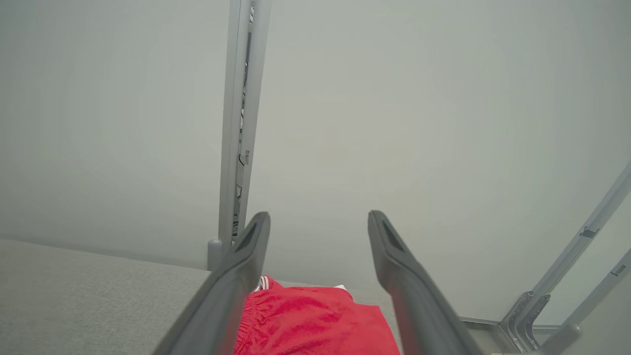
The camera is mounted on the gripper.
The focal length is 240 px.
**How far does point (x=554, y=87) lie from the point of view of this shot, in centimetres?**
approximately 50.5 centimetres

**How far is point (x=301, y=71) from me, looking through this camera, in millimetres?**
approximately 502 millimetres

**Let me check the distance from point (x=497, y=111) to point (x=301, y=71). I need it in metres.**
approximately 0.442 metres

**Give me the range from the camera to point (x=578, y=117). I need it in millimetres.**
approximately 529 millimetres

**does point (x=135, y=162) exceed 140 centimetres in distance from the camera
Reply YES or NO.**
NO

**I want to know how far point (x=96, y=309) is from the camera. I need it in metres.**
approximately 0.286 metres

